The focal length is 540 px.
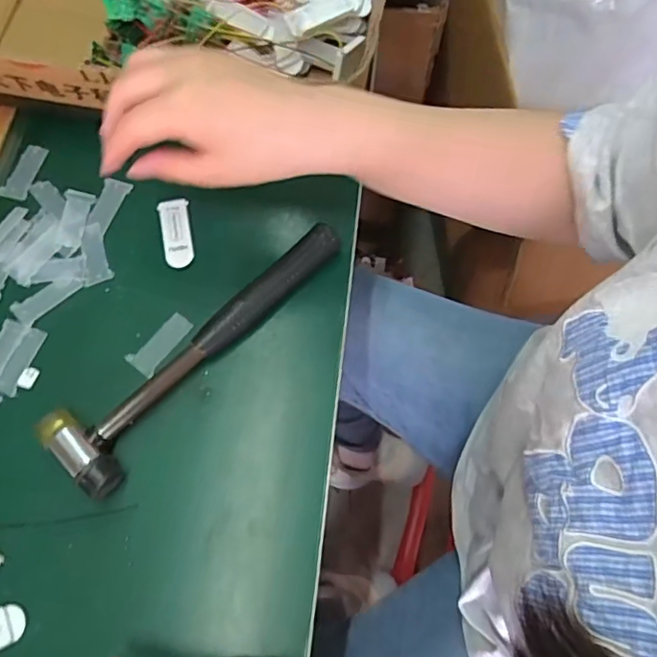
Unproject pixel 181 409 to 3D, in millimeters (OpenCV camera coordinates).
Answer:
(-97, 54, 354)

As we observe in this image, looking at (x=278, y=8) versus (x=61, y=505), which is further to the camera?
(x=278, y=8)

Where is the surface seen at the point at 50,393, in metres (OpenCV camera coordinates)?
(-0.188, 0.044, 0.359)

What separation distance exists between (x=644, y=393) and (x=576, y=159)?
0.536 feet

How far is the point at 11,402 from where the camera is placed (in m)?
0.354

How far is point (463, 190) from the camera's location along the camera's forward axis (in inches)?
13.67

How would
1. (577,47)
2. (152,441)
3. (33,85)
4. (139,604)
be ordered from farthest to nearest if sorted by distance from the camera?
(577,47)
(33,85)
(152,441)
(139,604)

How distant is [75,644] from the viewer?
304mm

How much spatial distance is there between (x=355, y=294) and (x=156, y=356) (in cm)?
26.1

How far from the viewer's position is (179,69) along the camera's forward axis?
28.4cm

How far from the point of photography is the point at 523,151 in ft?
1.128

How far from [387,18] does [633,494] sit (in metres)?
0.724

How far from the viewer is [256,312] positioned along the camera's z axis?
0.372 meters

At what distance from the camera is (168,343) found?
0.373 meters

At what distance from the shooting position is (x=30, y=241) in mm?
395

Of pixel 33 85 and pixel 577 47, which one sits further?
pixel 577 47

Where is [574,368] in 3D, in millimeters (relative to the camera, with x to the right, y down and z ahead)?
(128, 21, 285)

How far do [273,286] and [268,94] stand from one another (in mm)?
129

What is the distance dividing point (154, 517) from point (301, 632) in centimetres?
11.2

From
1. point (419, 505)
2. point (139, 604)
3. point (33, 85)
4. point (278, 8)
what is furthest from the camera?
point (419, 505)

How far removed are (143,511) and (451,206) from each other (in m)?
0.281

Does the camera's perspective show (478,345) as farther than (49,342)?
Yes

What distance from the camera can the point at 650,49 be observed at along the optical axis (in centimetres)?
74.9
